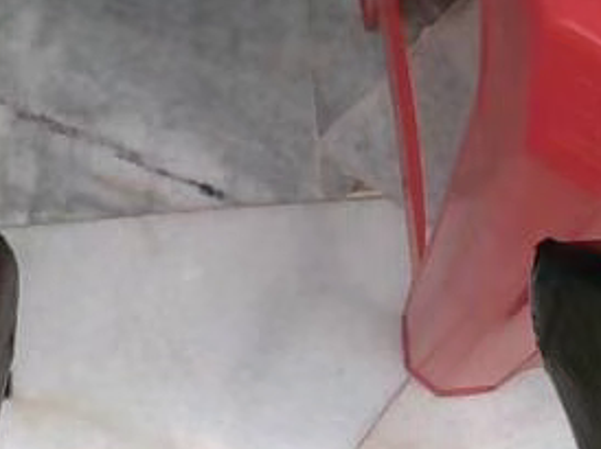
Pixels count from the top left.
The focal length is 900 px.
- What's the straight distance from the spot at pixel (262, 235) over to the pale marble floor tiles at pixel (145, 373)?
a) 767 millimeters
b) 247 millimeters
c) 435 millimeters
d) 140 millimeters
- d
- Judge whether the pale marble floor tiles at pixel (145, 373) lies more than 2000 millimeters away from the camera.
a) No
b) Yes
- a
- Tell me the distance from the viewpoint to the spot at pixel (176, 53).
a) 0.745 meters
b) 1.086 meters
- a
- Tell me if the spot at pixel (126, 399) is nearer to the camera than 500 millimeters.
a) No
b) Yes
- a
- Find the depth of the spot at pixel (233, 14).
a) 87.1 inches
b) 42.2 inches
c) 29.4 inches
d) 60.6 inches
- c
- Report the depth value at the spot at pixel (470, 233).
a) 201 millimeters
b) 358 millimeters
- b
